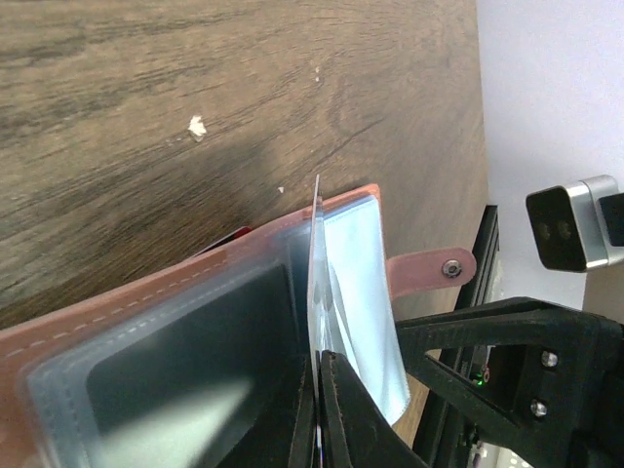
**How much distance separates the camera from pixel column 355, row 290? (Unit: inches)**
5.9 inches

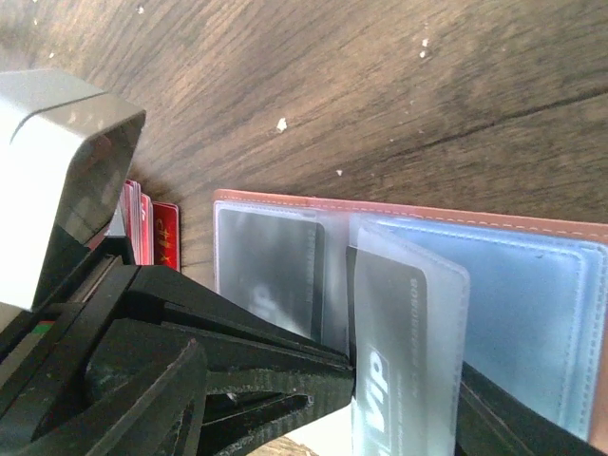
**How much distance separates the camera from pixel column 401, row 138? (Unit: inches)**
4.6 inches

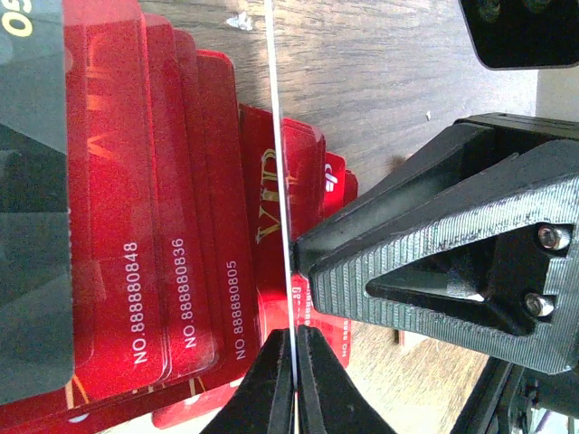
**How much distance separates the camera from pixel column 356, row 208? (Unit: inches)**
4.6 inches

